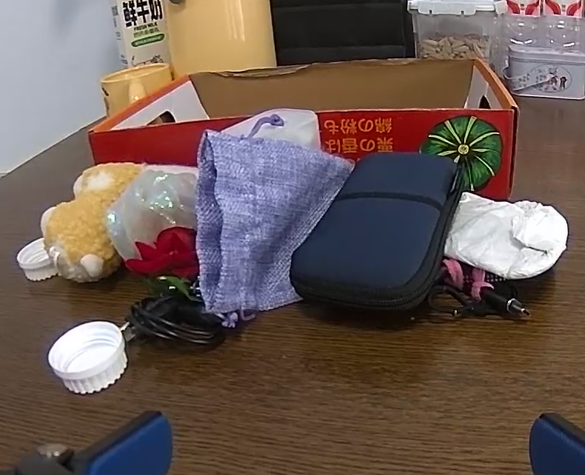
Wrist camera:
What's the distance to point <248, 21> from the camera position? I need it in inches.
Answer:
about 25.9 inches
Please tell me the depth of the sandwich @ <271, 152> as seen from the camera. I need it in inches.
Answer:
not in view
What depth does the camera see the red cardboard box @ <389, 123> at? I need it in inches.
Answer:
about 14.5 inches
